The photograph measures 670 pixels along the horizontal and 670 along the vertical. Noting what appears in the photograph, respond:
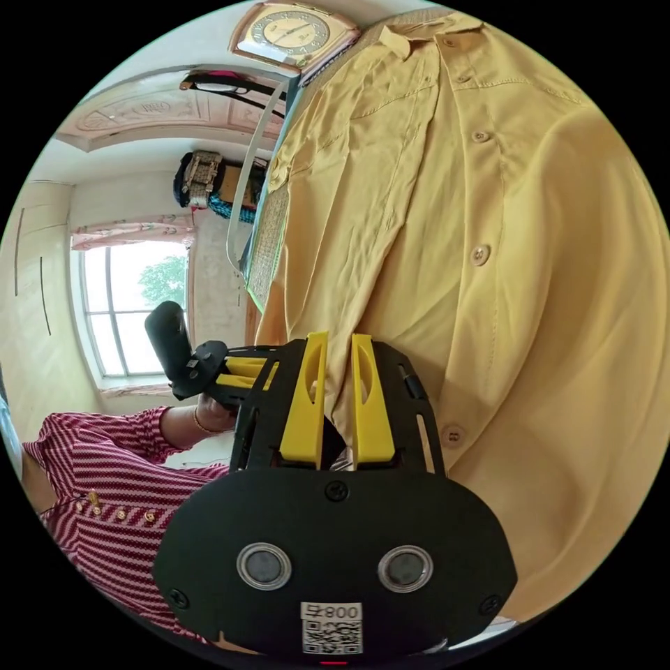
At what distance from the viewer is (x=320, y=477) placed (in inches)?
1.88

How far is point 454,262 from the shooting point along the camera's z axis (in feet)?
0.402

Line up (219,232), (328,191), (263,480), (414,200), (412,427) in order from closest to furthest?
(263,480) < (412,427) < (414,200) < (328,191) < (219,232)

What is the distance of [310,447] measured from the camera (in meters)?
0.061

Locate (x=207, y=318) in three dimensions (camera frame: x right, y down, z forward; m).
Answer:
(-2.096, -0.360, 2.753)

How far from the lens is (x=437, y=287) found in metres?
0.136

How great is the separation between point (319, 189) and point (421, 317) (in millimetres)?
276

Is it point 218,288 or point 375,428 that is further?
point 218,288

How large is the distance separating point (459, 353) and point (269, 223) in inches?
24.36

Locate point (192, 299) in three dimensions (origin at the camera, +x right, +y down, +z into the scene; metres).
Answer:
(-2.223, -0.639, 2.486)

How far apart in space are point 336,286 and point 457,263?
0.143m

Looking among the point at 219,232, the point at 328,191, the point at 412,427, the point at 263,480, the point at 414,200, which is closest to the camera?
the point at 263,480

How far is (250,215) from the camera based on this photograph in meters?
1.904

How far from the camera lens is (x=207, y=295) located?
2583mm

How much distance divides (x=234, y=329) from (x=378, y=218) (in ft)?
11.166

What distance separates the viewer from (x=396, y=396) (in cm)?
8.1

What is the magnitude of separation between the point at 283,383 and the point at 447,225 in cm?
15.8

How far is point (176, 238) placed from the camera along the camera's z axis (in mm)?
1877

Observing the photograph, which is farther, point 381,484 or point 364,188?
point 364,188

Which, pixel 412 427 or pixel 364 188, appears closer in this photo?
pixel 412 427

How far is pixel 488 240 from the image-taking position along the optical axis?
0.095 meters

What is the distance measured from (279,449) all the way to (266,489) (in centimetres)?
1.8

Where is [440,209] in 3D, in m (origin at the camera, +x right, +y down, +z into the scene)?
(0.082, -0.106, 0.125)
